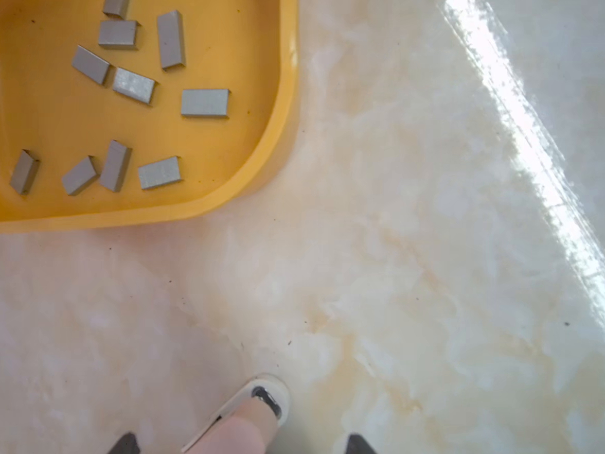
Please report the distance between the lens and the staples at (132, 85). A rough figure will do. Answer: That's 0.19 m.
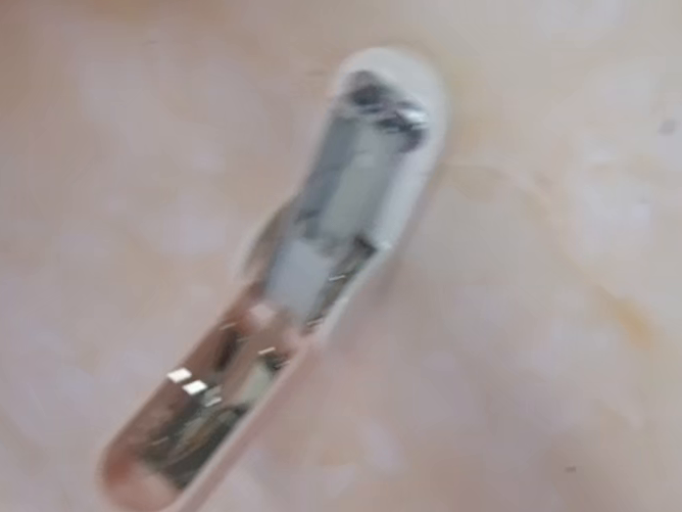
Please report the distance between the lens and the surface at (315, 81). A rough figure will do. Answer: That's 0.17 m.
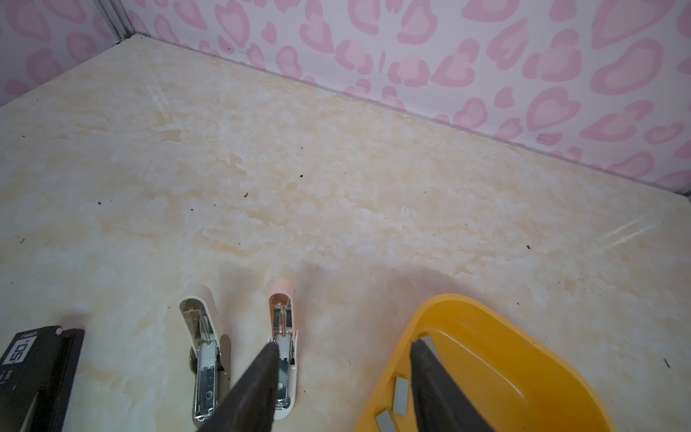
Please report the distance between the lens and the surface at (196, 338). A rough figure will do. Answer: That's 0.21 m.
